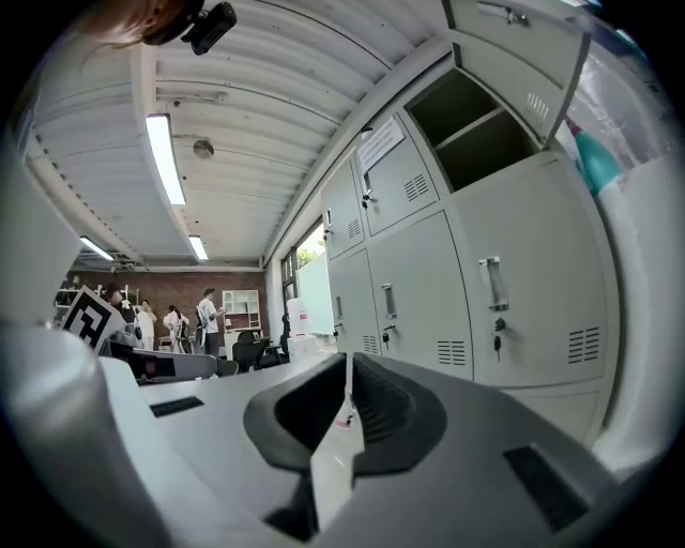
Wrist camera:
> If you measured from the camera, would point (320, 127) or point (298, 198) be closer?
Point (320, 127).
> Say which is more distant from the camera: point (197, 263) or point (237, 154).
Point (197, 263).
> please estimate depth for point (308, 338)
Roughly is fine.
1.8 m.
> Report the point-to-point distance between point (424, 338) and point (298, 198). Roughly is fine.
2.4 m.
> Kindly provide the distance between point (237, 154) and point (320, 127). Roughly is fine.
1.0 m.
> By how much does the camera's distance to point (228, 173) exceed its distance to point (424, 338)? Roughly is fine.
1.2 m.
